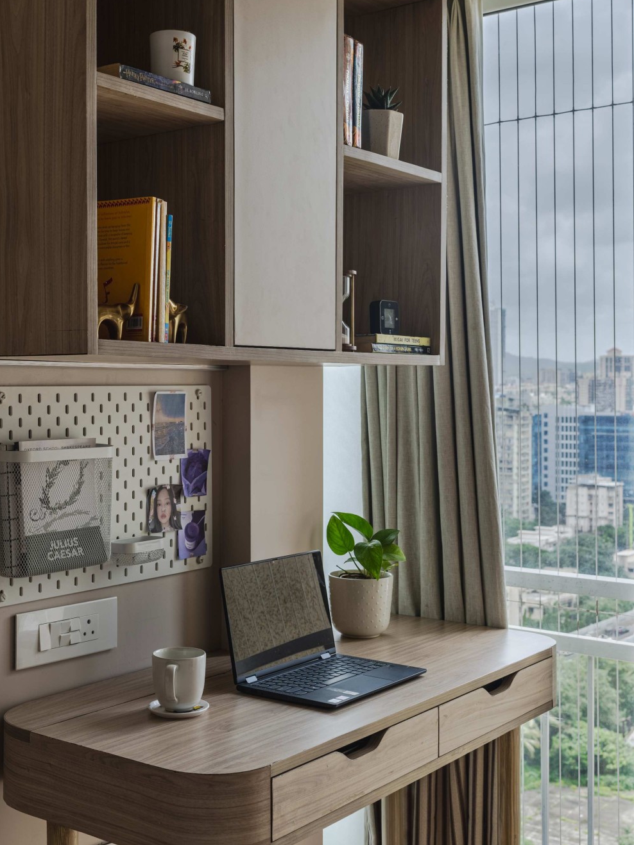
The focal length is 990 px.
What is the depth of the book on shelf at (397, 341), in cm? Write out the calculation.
Edges: (356, 337), (430, 341)
Physical span ≈ 16.0 cm
Span in the image = √((430 - 356)² + (341 - 337)²) = 74 px
Distance from the camera = focal length × physical span / span in the image = 990 × 16.0 / 74 = 214.1 cm
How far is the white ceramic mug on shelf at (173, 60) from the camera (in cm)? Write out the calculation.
Edges: (174, 29), (174, 81)
Physical span ≈ 8.4 cm
Span in the image = 81 - 29 = 52 px
Distance from the camera = focal length × physical span / span in the image = 990 × 8.4 / 52 = 159.9 cm
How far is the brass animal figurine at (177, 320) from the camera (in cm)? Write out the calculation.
Edges: (170, 297), (170, 342)
Physical span ≈ 7.5 cm
Span in the image = 342 - 297 = 45 px
Distance from the camera = focal length × physical span / span in the image = 990 × 7.5 / 45 = 165.0 cm
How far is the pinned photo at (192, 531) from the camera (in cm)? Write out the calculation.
Edges: (190, 510), (192, 557)
Physical span ≈ 10.0 cm
Span in the image = √((192 - 190)² + (557 - 510)²) = 47 px
Distance from the camera = focal length × physical span / span in the image = 990 × 10.0 / 47 = 210.6 cm
